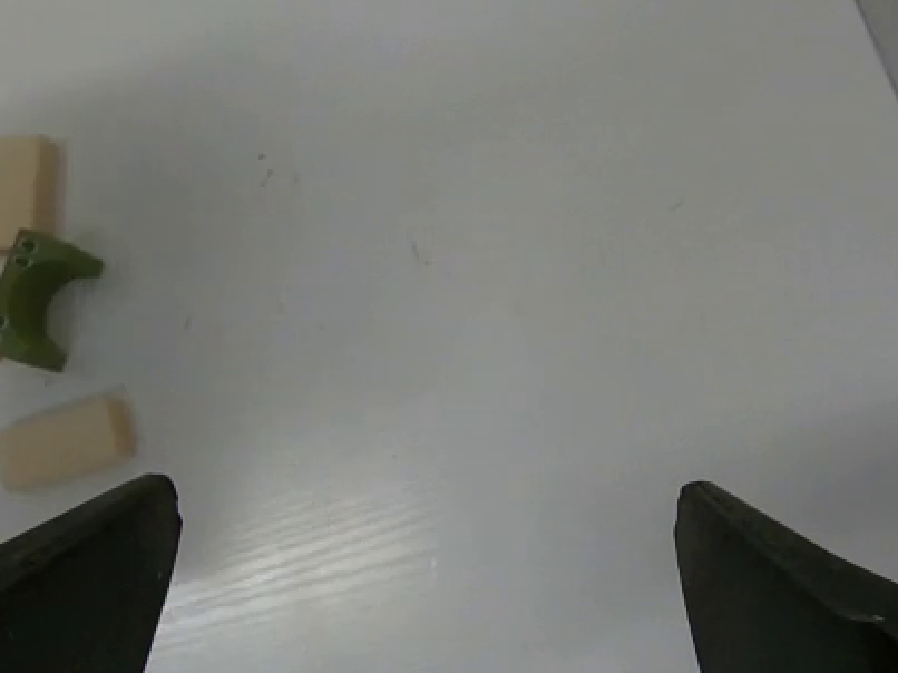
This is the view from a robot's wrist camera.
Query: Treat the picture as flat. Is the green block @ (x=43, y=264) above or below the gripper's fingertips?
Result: above
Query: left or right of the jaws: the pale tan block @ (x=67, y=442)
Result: left
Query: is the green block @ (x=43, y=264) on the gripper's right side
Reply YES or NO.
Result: NO
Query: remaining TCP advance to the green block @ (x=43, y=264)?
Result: 8.8 inches
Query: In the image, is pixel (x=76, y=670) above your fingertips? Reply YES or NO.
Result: NO
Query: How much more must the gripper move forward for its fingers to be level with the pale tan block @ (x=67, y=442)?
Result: 6.3 inches
